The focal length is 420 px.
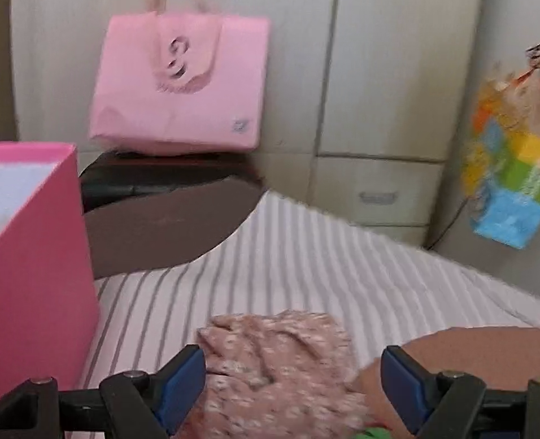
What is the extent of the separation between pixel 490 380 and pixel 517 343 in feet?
0.17

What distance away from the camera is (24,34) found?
2.422ft

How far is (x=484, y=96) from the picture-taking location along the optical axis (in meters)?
0.72

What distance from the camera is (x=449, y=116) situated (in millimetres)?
951

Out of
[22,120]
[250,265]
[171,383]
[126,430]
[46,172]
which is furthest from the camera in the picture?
[22,120]

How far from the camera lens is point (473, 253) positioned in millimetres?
901

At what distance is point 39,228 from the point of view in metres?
0.15

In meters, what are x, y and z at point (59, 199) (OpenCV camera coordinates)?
(-0.095, -0.010, 0.175)

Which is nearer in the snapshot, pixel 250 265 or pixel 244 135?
pixel 250 265

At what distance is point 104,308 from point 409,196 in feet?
3.08

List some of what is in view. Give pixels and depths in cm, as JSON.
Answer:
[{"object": "pink box", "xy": [19, 302], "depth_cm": 13.5}, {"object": "pink paper bag", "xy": [183, 82], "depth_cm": 73.2}, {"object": "colourful bag", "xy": [522, 189], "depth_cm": 56.5}]

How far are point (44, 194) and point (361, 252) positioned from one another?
0.863 feet

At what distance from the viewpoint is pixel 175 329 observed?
24.5 centimetres

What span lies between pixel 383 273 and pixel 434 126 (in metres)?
0.76

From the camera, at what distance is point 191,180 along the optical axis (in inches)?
29.29

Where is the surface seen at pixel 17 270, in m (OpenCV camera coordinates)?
(-0.093, 0.017, 0.134)

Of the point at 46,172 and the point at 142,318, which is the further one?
the point at 142,318

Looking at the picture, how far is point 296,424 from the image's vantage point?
0.487ft
